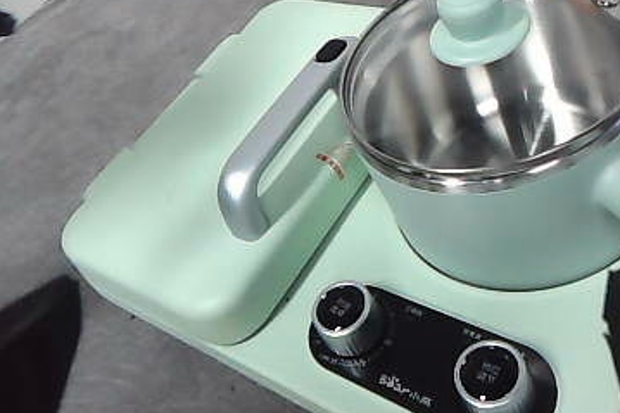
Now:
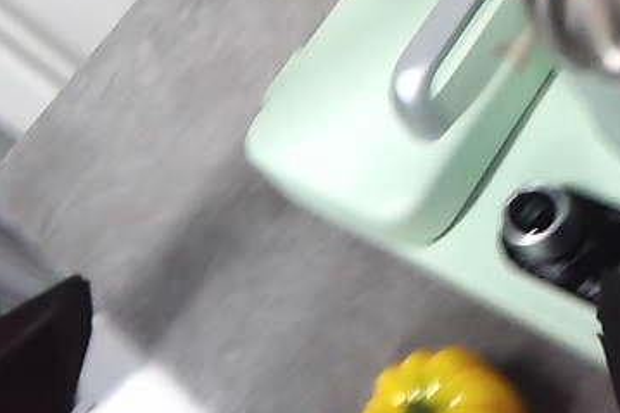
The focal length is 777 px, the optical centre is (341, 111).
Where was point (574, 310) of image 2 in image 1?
[374, 403]
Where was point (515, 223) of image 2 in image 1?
[324, 320]
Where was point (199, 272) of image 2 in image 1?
out of view
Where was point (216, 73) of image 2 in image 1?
[32, 168]
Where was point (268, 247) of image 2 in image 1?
hidden
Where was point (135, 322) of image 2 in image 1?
out of view
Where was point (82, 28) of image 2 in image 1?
out of view
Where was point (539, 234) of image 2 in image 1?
[346, 329]
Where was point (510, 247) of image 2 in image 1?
[318, 343]
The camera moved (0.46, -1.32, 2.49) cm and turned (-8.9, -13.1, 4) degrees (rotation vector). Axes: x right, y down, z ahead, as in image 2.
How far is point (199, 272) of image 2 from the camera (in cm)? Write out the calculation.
In image 1: out of view, so can't triangulate
Depth ≈ 58.7 cm
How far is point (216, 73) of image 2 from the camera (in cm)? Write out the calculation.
In image 1: (32, 168)
Lens distortion: small
With the camera's turn undone = (32, 168) rotated by (8.9, 13.1, -4) degrees = (224, 61)
Shift in y = 61 - 73 = -12 px
Pixels from centre = 61 - 111 = -50 px
Depth = (focal length * move down - pixels from centre * move ahead) / shift = (777 * (-1.32) - (-50) * 2.49) / (-12) = (-1025.64 - (-124.5)) / (-12) = -901.14 / (-12) = 75.1 cm
